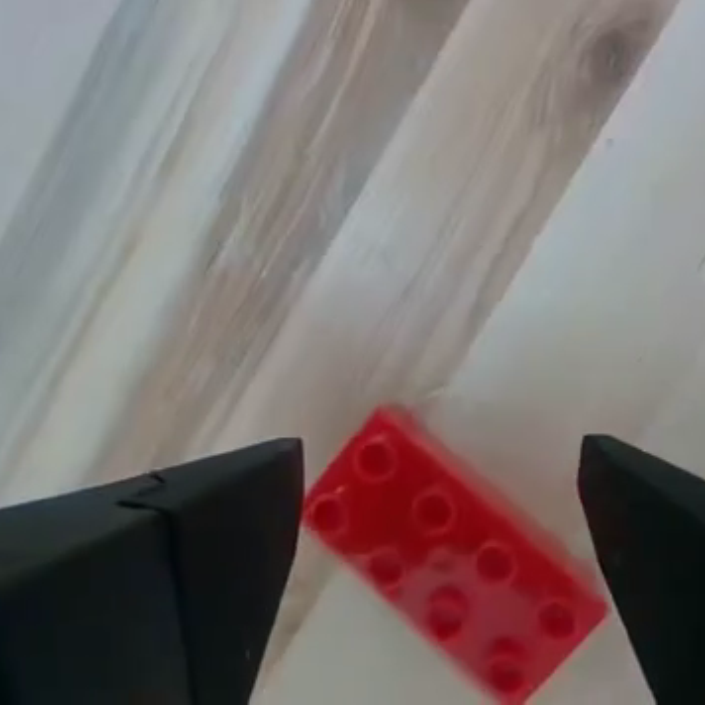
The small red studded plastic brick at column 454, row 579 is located 1.4 inches from the end effector's fingertips.
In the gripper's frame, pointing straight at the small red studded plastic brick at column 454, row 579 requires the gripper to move down.
